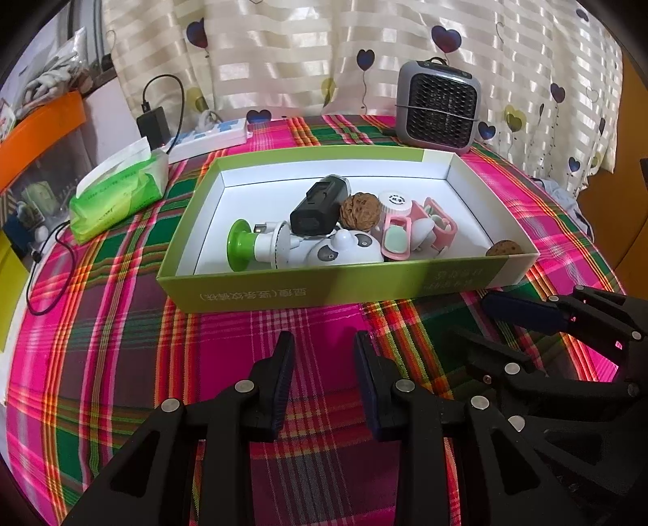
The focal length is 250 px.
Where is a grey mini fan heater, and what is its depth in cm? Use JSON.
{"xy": [437, 97], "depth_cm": 24.0}
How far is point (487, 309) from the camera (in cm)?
13.3
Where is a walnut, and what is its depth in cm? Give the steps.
Position in the image: (361, 208)
Edge pixels: (340, 208), (380, 214)
Size in the image = √((380 - 340)² + (214 - 208)²) = 40 px
True size ≈ 2.7 cm
Distance = focal length · true size / size in the image = 250 · 2.7 / 40 = 16.9 cm
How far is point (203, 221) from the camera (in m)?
0.176
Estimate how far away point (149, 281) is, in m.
0.155
